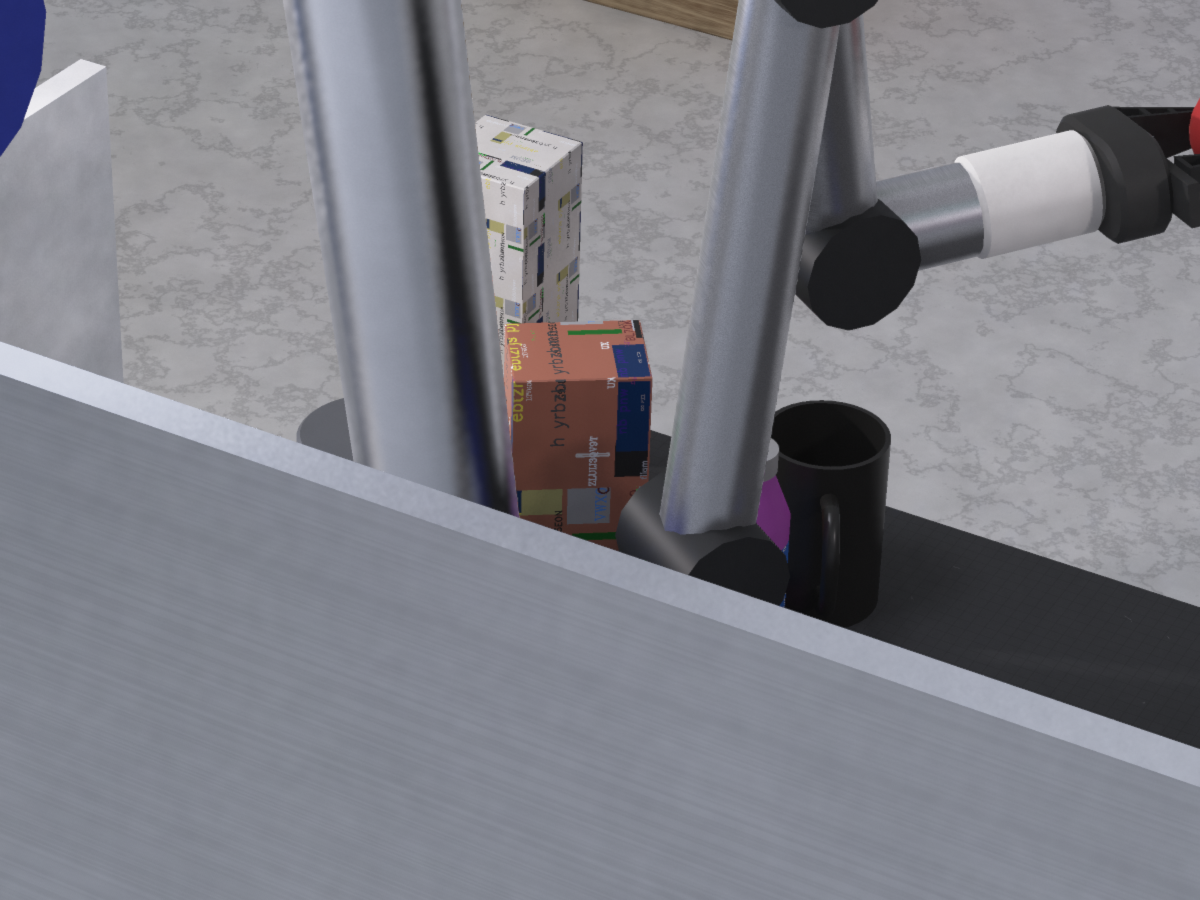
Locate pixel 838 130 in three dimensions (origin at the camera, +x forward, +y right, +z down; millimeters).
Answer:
(1646, 110, -147)

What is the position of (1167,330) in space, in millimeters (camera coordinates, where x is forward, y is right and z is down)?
(3589, 571, -120)

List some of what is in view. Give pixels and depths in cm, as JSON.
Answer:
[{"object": "box", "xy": [578, 422], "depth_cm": 201.2}]

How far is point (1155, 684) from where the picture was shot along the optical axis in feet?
6.498

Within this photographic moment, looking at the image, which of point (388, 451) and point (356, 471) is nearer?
point (356, 471)

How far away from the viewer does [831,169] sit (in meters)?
1.663

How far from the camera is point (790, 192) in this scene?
1.630 m

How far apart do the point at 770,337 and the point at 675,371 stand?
1.830m

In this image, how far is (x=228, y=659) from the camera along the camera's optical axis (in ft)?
4.713

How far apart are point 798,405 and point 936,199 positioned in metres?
0.313

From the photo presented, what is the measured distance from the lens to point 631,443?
2.023 meters

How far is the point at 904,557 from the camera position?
207.9 centimetres

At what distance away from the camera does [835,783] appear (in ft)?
4.276

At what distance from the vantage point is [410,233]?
153.8 cm

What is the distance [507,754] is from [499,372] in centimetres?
29.1

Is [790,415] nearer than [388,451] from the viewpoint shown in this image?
No

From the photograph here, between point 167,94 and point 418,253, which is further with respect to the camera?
point 167,94

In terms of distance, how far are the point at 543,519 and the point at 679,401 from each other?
355 mm
